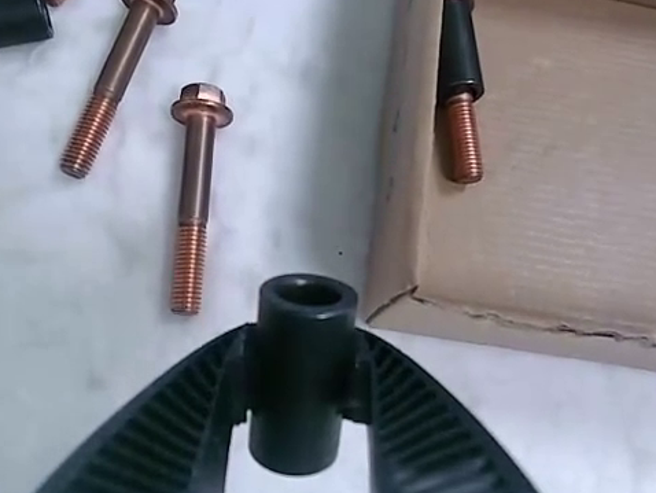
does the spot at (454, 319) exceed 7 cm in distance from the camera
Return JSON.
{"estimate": true}

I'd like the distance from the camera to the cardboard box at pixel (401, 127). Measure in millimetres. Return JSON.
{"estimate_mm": 190}

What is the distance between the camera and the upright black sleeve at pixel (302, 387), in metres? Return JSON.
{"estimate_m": 0.12}

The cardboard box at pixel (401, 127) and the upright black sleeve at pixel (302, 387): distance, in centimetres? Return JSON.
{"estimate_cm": 10}

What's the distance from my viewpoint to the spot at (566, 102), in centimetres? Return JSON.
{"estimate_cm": 23}

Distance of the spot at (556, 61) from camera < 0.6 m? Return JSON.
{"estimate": true}

